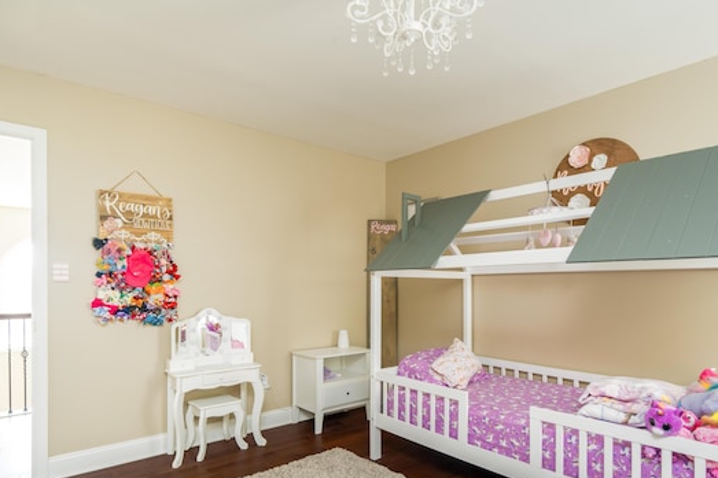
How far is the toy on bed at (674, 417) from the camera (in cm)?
177.0
